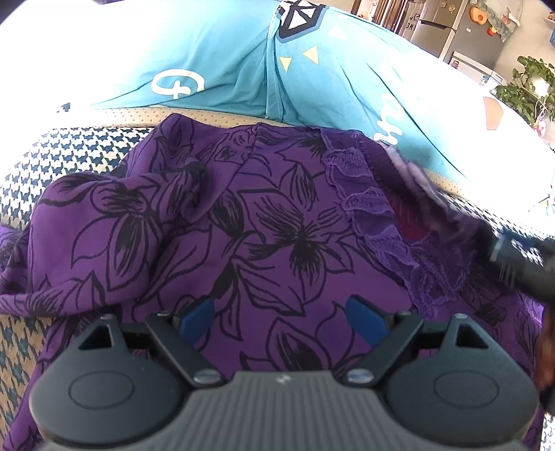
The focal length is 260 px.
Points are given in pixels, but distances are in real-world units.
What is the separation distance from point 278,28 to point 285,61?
4.5 cm

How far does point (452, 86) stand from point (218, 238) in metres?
0.363

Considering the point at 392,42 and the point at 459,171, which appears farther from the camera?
the point at 459,171

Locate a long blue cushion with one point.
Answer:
(225, 58)

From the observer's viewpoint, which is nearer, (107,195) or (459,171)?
(107,195)

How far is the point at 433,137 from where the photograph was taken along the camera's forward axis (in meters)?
0.299

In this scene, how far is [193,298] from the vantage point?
154mm

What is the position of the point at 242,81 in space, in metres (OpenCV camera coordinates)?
(-0.048, -0.187, 0.262)

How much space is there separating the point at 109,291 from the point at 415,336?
15.3 cm

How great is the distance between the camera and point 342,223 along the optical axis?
0.698ft

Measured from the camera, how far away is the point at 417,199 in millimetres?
242

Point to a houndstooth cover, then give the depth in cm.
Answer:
(80, 152), 21.6 cm

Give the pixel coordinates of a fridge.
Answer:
(447,31)

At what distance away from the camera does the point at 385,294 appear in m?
0.185

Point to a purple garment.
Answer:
(263, 222)

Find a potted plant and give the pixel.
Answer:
(527, 86)

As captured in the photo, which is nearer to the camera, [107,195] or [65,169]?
[107,195]

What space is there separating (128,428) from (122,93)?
1.223 feet

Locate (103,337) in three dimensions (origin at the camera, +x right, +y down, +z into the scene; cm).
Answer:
(-6.7, 3.6, 7.4)

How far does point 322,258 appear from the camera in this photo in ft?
0.610

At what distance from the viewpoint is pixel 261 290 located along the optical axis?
16.6 cm

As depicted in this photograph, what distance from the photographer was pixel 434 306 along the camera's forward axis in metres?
0.189
